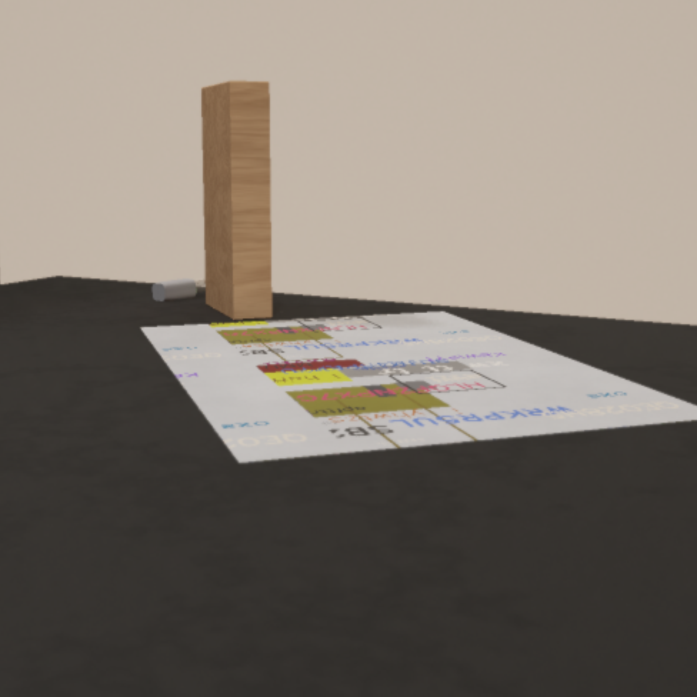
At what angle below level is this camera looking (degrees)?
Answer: 11
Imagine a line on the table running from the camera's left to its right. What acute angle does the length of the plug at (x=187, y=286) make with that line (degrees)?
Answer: 50
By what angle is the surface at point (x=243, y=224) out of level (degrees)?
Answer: 90
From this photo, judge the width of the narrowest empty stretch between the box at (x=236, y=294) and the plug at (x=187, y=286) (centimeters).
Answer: 3.1
